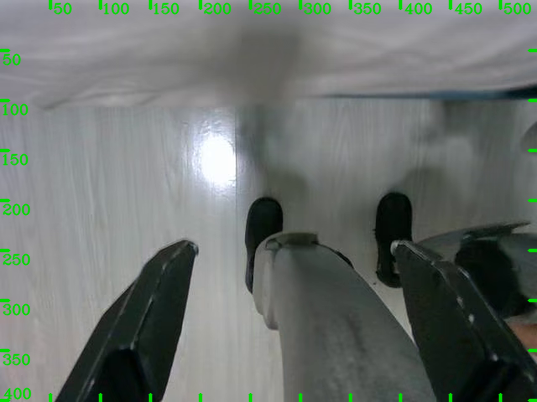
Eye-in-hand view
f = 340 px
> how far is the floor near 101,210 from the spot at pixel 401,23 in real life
59.5 cm
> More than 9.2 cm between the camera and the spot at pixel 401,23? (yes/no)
yes
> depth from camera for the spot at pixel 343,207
65.1 cm
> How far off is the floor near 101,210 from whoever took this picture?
62.3 cm
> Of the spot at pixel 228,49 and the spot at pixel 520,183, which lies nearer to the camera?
the spot at pixel 228,49
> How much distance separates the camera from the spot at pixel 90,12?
16.5 cm
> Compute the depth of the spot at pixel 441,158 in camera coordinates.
64.3 cm
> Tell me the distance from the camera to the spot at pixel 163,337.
8.0 cm
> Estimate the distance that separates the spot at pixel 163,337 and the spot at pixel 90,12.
16.4 cm
